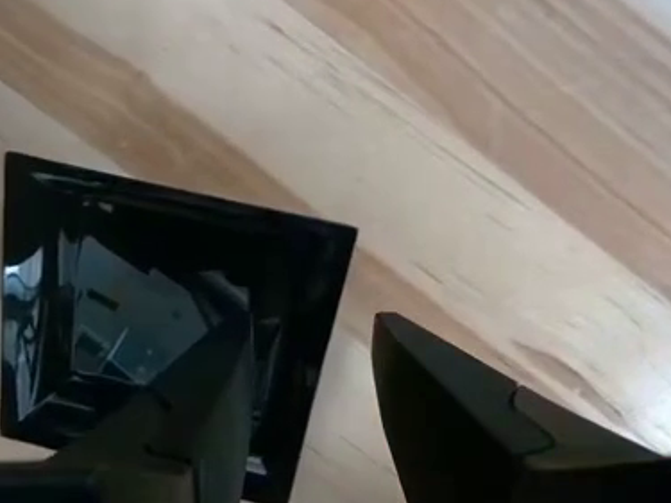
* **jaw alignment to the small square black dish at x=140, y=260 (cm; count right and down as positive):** [-4, -1]
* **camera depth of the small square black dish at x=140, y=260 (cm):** 12
